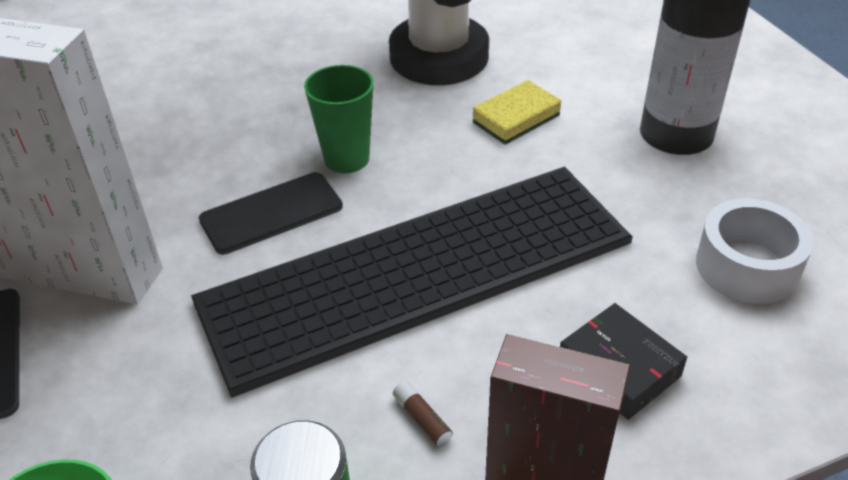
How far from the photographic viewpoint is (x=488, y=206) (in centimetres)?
93.5

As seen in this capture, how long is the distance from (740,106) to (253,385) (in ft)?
2.269

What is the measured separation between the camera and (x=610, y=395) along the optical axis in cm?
56.7

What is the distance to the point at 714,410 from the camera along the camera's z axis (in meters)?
0.762

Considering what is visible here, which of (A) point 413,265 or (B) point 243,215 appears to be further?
(B) point 243,215

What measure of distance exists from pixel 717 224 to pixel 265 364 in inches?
18.05

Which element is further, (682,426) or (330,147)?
(330,147)

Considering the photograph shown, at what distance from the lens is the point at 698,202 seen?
958mm

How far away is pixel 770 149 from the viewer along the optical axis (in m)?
1.022

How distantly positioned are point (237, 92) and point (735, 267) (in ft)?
2.148

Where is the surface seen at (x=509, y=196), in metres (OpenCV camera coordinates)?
(0.093, -0.047, 0.951)

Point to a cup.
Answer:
[342, 119]

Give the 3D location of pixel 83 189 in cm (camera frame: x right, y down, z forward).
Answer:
(-29.9, -4.4, 76.5)

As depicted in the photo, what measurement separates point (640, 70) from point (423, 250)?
0.450 metres

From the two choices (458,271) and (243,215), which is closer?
(458,271)

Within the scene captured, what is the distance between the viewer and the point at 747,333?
0.823 meters

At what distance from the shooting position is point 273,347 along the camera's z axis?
0.806 m

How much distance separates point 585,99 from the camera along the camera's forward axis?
3.617 ft
